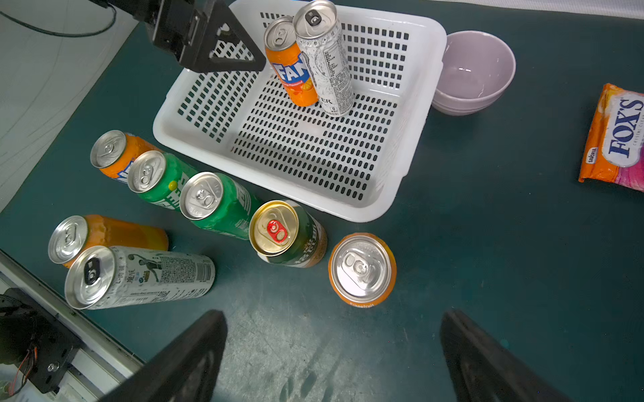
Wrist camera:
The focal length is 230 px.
Aiming the tool tip at the orange can @ 119,147 without moving forward requires 289 mm to the left and 6 mm up.
The lateral shift required before the jaws line up with the green can @ 218,204 is 126 mm to the left.
The silver can @ 115,277 is located 240 mm from the end effector's fingertips.
